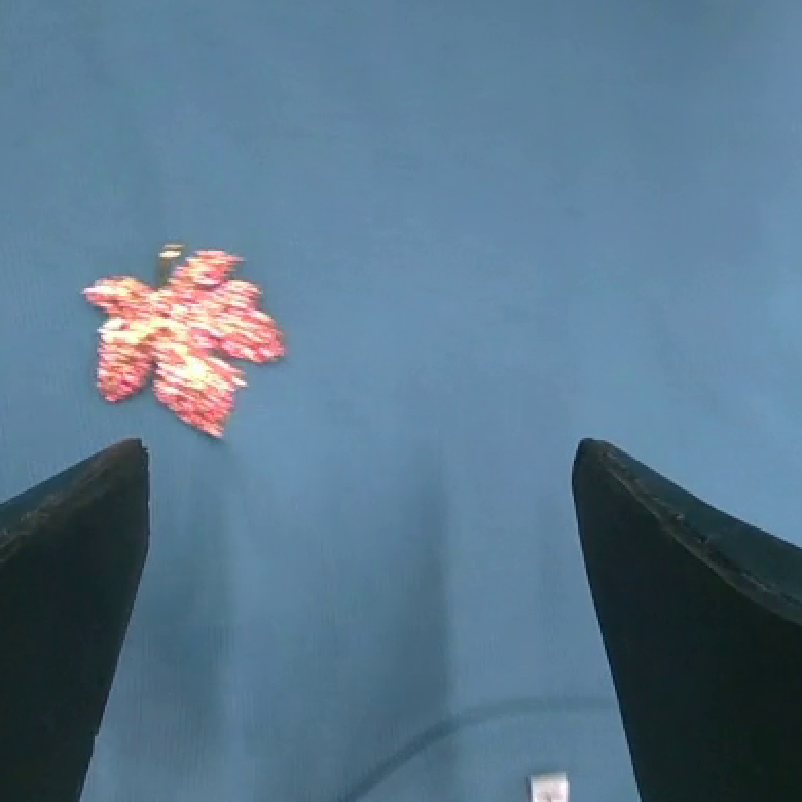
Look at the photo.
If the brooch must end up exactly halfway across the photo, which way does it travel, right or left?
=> right
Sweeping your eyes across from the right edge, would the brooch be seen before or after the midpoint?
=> after
